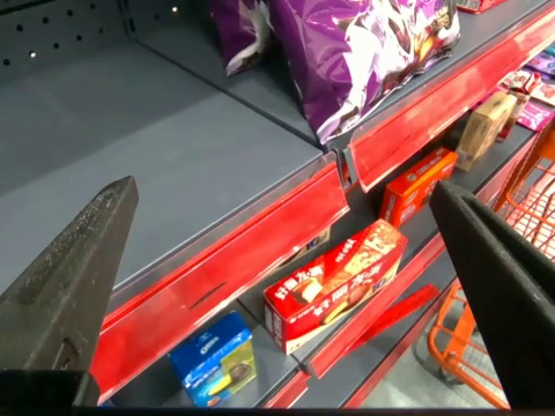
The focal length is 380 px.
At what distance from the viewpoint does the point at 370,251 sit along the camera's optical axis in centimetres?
60.0

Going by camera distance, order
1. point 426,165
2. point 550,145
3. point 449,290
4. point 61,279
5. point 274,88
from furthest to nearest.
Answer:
point 449,290
point 426,165
point 550,145
point 274,88
point 61,279

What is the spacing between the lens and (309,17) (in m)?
0.256

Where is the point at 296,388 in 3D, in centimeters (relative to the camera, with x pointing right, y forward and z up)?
(2.7, 58.4, -27.5)

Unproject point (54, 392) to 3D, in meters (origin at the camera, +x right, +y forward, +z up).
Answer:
(-0.036, 0.060, -0.030)

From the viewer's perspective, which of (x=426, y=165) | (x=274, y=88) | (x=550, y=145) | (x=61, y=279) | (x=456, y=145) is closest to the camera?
(x=61, y=279)

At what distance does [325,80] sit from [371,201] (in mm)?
568

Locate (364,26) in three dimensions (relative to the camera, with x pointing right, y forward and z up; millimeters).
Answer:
(56, 259, 119)

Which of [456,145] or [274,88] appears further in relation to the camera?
[456,145]

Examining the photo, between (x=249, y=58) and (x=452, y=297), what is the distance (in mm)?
980

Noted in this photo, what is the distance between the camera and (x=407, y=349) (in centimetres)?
108.0

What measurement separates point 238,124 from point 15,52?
9.00 inches

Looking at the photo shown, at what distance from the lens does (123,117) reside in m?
0.311

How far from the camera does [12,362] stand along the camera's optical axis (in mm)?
63

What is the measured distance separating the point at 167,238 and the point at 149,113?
0.139m

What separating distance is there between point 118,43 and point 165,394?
18.74 inches

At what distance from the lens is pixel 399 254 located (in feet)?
2.104

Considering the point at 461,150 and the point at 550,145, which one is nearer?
the point at 550,145

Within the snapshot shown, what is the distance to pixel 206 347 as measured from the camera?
465mm

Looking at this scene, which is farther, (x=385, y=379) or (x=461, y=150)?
(x=385, y=379)

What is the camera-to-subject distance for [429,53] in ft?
1.060

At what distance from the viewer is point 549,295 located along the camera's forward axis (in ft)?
0.288

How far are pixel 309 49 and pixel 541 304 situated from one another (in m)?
0.224
